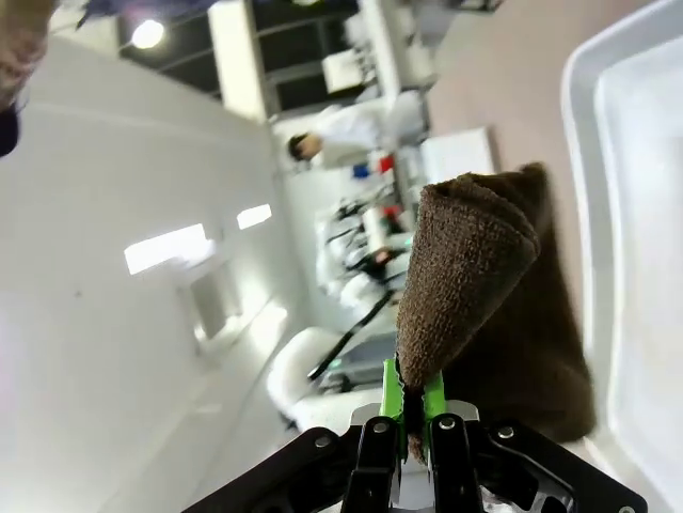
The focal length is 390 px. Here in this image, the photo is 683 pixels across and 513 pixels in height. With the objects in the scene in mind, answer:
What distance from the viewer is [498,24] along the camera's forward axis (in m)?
0.375

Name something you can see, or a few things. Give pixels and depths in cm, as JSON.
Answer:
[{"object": "cloth", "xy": [470, 268], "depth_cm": 11.4}]

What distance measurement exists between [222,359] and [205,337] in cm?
30.9

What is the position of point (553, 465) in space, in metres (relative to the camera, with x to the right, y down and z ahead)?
(0.050, 0.046, 0.072)

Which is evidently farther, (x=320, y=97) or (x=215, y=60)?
(x=320, y=97)

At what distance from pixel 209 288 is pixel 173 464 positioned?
5.140 feet

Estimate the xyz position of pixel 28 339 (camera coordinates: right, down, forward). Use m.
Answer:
(-1.410, 0.325, 1.371)

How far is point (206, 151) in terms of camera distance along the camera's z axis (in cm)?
370.6

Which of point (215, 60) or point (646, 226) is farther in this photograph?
point (215, 60)

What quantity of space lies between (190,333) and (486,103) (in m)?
2.776

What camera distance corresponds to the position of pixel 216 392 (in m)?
2.967

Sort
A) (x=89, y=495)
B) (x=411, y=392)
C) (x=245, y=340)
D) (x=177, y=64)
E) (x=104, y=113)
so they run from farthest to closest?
(x=177, y=64) → (x=245, y=340) → (x=104, y=113) → (x=89, y=495) → (x=411, y=392)

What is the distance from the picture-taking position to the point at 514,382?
0.130 metres

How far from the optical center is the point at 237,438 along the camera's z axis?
3.108m

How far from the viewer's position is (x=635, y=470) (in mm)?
225

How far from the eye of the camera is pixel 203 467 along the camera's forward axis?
2.494 m

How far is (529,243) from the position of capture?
10.9cm

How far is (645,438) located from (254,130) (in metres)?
5.816
